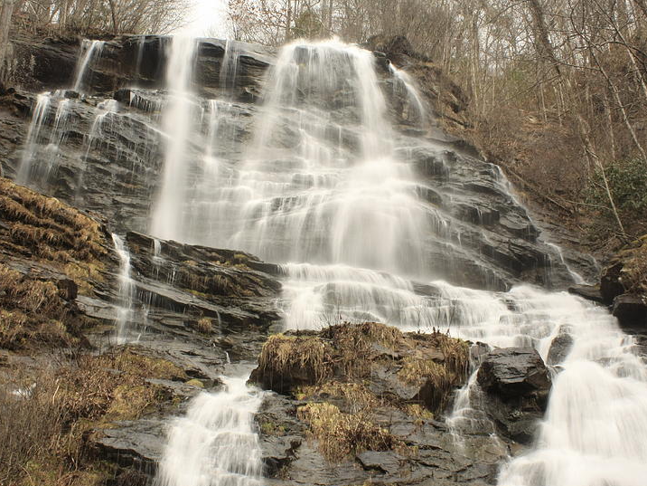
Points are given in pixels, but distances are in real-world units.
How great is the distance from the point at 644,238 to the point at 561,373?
6639 millimetres

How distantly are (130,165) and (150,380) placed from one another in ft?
33.7

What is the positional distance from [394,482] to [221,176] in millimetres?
12802

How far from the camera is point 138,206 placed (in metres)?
14.5

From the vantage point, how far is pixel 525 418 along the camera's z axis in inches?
257

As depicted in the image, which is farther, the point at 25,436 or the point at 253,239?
the point at 253,239

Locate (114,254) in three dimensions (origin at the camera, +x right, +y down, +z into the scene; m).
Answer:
(-3.99, 0.22, 9.64)

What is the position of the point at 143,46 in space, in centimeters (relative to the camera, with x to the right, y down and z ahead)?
(-717, -780, 2011)

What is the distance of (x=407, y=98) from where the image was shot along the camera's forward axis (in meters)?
22.3

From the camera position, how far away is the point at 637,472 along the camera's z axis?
5566 mm

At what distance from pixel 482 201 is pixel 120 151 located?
1126 centimetres

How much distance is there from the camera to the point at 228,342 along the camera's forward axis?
29.1ft

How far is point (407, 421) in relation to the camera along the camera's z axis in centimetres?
603

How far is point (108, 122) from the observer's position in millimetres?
15582

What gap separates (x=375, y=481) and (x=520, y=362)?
315 centimetres

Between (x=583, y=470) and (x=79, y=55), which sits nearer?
(x=583, y=470)

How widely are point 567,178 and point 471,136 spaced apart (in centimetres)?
468

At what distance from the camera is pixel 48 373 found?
18.6ft

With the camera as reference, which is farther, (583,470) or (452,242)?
(452,242)

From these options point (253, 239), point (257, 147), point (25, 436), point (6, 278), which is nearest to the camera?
point (25, 436)

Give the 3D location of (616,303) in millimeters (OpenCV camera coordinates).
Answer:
(5488, 1132, 9497)

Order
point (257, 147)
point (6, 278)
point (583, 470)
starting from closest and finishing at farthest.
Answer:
point (583, 470) → point (6, 278) → point (257, 147)

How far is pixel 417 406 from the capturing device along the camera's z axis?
6456 millimetres
